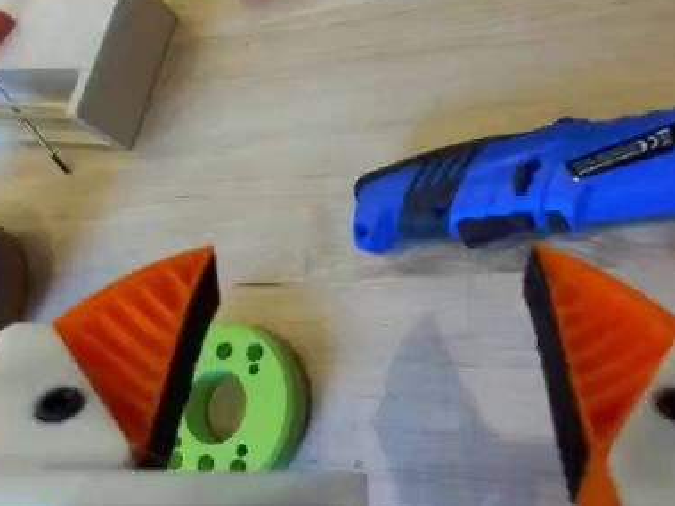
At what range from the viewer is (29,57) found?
1.475 ft

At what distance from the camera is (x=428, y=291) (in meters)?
0.336

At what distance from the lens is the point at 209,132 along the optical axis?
43.2cm

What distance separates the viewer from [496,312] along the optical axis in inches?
12.55

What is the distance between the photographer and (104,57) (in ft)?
1.401

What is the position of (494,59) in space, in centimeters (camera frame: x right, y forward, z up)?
(8.8, 36.1, 10.9)

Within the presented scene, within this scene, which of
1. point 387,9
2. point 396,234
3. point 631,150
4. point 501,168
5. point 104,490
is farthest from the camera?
point 387,9

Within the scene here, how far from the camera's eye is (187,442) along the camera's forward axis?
345 mm

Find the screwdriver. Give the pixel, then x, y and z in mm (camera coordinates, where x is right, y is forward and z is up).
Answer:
(595, 170), at (111, 276, 36)

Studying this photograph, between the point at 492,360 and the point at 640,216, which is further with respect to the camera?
the point at 492,360

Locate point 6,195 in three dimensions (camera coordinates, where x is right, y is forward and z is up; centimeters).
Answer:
(-25.0, 49.7, 4.4)

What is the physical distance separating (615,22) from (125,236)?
1.059ft

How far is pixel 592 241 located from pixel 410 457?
13.5 cm

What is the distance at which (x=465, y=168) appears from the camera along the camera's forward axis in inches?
12.01

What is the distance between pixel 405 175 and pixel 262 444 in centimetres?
15.1

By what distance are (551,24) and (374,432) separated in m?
0.239

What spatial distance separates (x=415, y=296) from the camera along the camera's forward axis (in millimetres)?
338

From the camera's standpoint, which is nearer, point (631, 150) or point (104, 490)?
point (104, 490)
